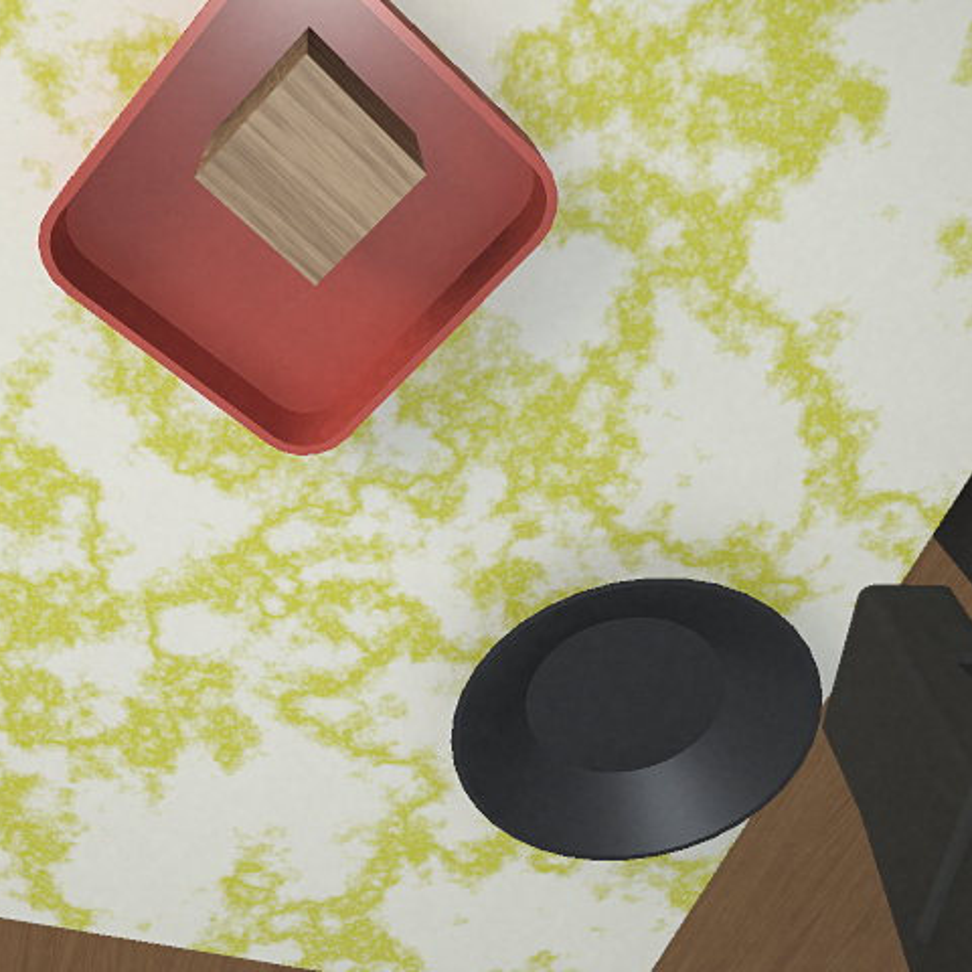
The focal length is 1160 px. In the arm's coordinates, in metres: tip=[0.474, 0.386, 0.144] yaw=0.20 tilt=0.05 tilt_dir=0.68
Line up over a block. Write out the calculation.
Block: at (310, 158)
Going straight down, the gripper lands at: (338, 140)
Offset right in the picture ≈ -0.008 m
Offset up in the picture ≈ -0.005 m
Picture right, in the arm's axes = (cos(yaw), sin(yaw)) = (cos(0.20), sin(0.20)) = (0.980, 0.199)
Picture up, in the arm's axes = (-sin(yaw), cos(yaw)) = (-0.199, 0.980)
Move = offset right × picture right + offset up × picture up = -0.008 × (0.980, 0.199) + (-0.005) × (-0.199, 0.980) = (-0.007, -0.006) m
Goal = tip + move = (0.474, 0.386) + (-0.007, -0.006) = (0.467, 0.380) m
Distance to move = √((-0.007)² + (-0.006)²) = 0.009 m
Lined up to begin with (within 0.02 m)? 0.009 < 0.02, so yes
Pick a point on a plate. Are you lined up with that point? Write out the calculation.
Plate: at (636, 719)
Going straight down, the gripper lands at: (338, 140)
Offset right in the picture ≈ 0.123 m
Offset up in the picture ≈ -0.252 m
Picture right, in the arm's axes = (cos(yaw), sin(yaw)) = (cos(0.20), sin(0.20)) = (0.980, 0.199)
Picture up, in the arm's axes = (-sin(yaw), cos(yaw)) = (-0.199, 0.980)
Move = offset right × picture right + offset up × picture up = 0.123 × (0.980, 0.199) + (-0.252) × (-0.199, 0.980) = (0.171, -0.222) m
Goal = tip + move = (0.474, 0.386) + (0.171, -0.222) = (0.645, 0.164) m
Distance to move = √(0.171² + (-0.222)²) = 0.280 m
Lined up (within 0.02 m)? 0.280 ≥ 0.02, so no
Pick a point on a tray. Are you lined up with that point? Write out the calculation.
Tray: at (235, 284)
Going straight down, the gripper lands at: (338, 140)
Offset right in the picture ≈ -0.035 m
Offset up in the picture ≈ -0.058 m
Picture right, in the arm's axes = (cos(yaw), sin(yaw)) = (cos(0.20), sin(0.20)) = (0.980, 0.199)
Picture up, in the arm's axes = (-sin(yaw), cos(yaw)) = (-0.199, 0.980)
Move = offset right × picture right + offset up × picture up = -0.035 × (0.980, 0.199) + (-0.058) × (-0.199, 0.980) = (-0.023, -0.064) m
Goal = tip + move = (0.474, 0.386) + (-0.023, -0.064) = (0.451, 0.322) m
Distance to move = √((-0.023)² + (-0.064)²) = 0.068 m
Lined up (within 0.02 m)? 0.068 ≥ 0.02, so no
